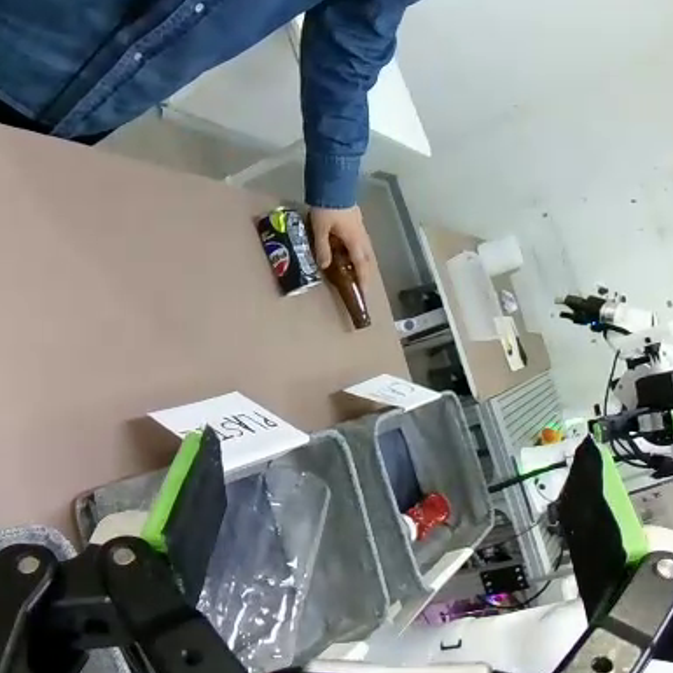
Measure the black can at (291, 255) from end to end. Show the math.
True span ≈ 11.2 cm
Edges: (276, 210), (303, 291)
Apparent span = sqrt((303 - 276)^2 + (291 - 210)^2) = 85 px
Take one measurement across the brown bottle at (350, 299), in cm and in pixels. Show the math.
True span ≈ 11.8 cm
Edges: (332, 253), (362, 328)
Apparent span = sqrt((362 - 332)^2 + (328 - 253)^2) = 81 px
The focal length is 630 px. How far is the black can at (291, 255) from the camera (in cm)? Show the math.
Depth = focal length * true span / apparent span = 630 * 11.2 / 85 = 83.0 cm
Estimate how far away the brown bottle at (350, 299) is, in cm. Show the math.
Depth = focal length * true span / apparent span = 630 * 11.8 / 81 = 91.8 cm
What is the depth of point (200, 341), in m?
0.671
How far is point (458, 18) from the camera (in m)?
2.681
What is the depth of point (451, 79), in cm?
310.8
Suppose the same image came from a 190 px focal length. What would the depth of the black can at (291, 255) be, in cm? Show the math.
Depth = focal length * true span / apparent span = 190 * 11.2 / 85 = 25.0 cm
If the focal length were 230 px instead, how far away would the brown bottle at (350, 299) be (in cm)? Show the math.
Depth = focal length * true span / apparent span = 230 * 11.8 / 81 = 33.5 cm
